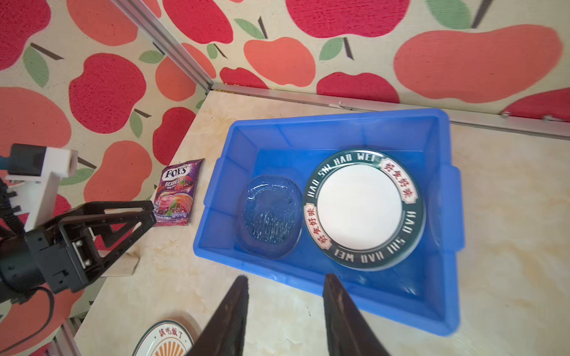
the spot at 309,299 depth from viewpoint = 0.360 m
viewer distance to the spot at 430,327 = 0.218 m
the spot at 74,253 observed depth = 0.210 m
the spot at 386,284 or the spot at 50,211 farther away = The spot at 386,284
